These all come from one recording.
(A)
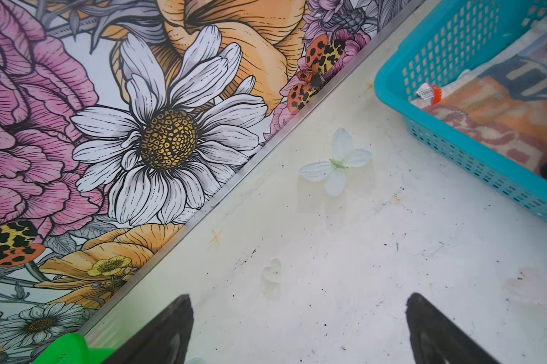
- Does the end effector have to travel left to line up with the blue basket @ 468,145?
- no
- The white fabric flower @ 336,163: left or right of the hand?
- right
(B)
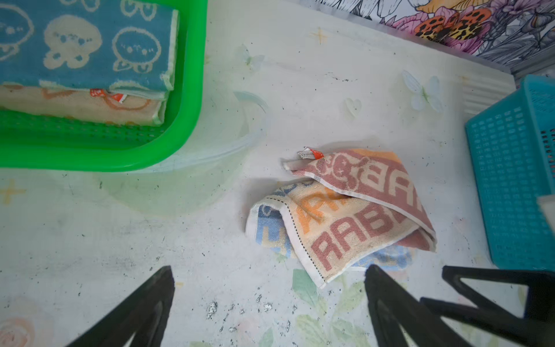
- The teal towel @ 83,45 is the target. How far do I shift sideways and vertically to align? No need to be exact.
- left 20 centimetres; up 10 centimetres
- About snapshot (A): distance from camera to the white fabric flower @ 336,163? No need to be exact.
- 36 centimetres
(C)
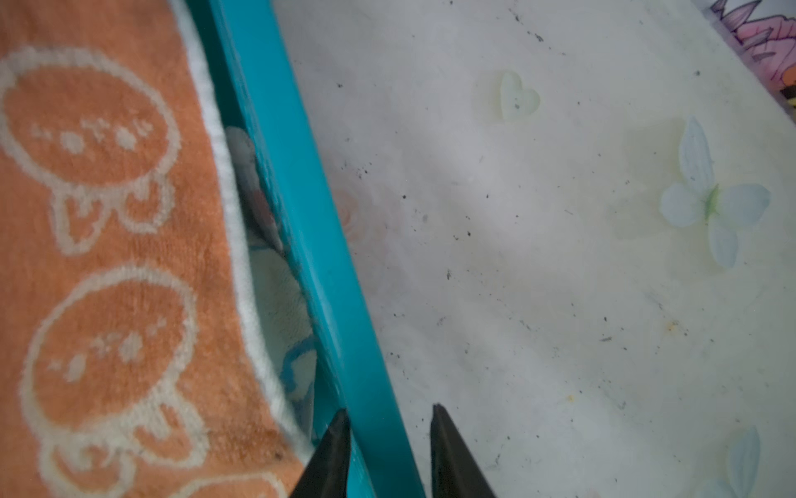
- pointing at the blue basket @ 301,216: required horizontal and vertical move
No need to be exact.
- left 2 centimetres; up 6 centimetres
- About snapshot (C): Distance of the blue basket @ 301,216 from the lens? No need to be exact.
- 8 centimetres
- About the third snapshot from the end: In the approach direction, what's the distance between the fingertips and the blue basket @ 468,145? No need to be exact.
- 12 centimetres
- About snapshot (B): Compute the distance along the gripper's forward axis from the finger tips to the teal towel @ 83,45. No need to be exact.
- 19 centimetres
